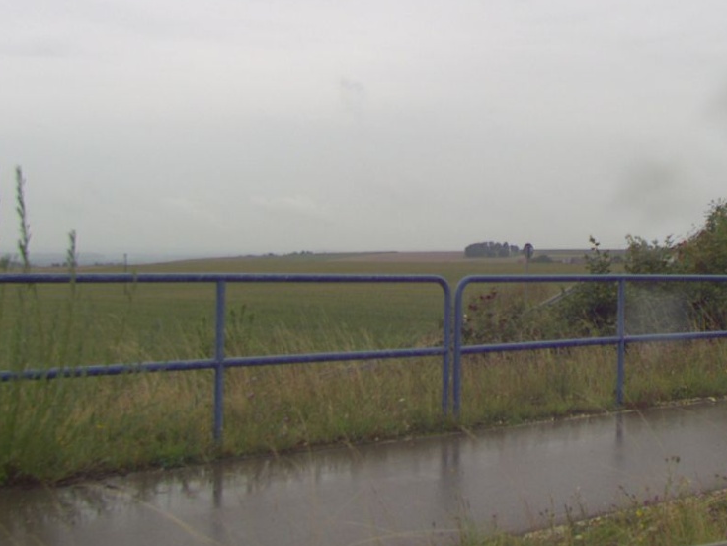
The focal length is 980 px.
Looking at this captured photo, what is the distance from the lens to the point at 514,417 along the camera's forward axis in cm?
819

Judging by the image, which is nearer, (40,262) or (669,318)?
(40,262)

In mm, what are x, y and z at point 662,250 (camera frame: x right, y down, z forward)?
(5540, -386, 17654)

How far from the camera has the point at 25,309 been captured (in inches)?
244

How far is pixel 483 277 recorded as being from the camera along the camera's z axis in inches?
318

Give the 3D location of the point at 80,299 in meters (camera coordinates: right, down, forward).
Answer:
(-1.79, 0.16, 6.49)

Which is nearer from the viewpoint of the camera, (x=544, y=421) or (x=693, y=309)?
(x=544, y=421)

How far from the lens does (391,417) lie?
753 cm

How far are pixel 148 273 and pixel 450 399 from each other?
2.74m

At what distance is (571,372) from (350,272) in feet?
10.5

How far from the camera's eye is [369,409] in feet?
25.3

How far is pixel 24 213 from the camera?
19.8 ft

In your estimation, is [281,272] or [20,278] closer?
[20,278]

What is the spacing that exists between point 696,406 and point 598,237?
8.43 meters

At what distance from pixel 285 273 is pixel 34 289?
1701 millimetres

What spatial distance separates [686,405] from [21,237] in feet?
20.7

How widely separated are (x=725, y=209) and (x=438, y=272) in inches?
530

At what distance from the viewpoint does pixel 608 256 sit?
17.7m

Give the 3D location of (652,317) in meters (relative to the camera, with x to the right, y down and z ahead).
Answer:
(5.00, 0.74, 16.53)

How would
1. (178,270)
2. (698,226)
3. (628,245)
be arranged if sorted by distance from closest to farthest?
(178,270)
(628,245)
(698,226)

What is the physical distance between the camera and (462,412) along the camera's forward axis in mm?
7930

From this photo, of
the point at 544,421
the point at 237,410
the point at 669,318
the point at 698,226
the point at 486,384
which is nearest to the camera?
the point at 237,410

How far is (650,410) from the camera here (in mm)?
8930
